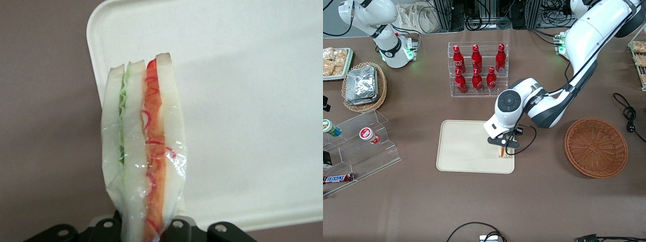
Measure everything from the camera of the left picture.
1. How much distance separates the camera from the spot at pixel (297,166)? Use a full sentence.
The estimated depth of the spot at pixel (297,166) from the camera is 28 cm.
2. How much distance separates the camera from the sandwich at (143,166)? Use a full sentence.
The estimated depth of the sandwich at (143,166) from the camera is 13 cm.
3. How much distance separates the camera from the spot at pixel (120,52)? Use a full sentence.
The estimated depth of the spot at pixel (120,52) from the camera is 26 cm.
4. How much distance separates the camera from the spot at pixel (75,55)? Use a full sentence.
The estimated depth of the spot at pixel (75,55) from the camera is 26 cm.
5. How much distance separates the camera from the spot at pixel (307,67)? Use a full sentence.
The estimated depth of the spot at pixel (307,67) from the camera is 26 cm.
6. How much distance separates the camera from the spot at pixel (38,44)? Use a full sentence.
The estimated depth of the spot at pixel (38,44) from the camera is 26 cm.
